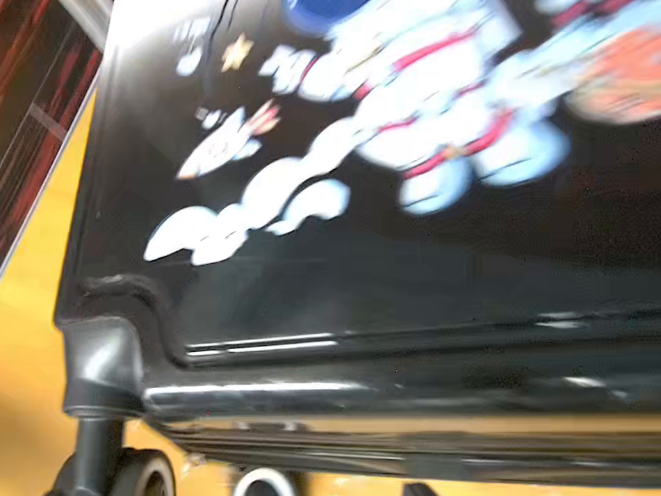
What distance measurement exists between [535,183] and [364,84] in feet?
0.234

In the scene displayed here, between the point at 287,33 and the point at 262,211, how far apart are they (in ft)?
0.277

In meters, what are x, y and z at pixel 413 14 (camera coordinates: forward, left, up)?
(0.197, -0.030, 0.086)

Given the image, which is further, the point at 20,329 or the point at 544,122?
the point at 20,329

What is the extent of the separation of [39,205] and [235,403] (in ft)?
1.935

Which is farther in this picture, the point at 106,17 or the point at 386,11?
the point at 106,17

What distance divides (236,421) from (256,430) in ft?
0.046

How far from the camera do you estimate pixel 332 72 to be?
199 mm

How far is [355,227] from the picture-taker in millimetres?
172

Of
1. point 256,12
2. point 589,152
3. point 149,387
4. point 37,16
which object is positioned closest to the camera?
point 589,152

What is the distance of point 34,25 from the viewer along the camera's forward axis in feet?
2.046

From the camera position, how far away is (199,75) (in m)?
0.224

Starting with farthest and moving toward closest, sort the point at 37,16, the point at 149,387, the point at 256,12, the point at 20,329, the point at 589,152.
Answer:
the point at 37,16 > the point at 20,329 > the point at 256,12 > the point at 149,387 > the point at 589,152

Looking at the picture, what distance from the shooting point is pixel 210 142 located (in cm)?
20.6

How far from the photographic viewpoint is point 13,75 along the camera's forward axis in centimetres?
60.4

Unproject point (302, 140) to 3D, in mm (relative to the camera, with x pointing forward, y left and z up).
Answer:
(191, 13, 40)

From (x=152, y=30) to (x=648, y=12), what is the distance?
0.216 metres

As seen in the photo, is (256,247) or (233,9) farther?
(233,9)

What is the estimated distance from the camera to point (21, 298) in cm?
54.8

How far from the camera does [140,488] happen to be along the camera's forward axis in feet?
0.686

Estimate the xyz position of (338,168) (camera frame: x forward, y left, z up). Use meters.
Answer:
(0.181, -0.001, 0.028)

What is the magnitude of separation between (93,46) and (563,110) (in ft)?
2.578

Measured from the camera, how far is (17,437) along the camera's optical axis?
1.539 ft
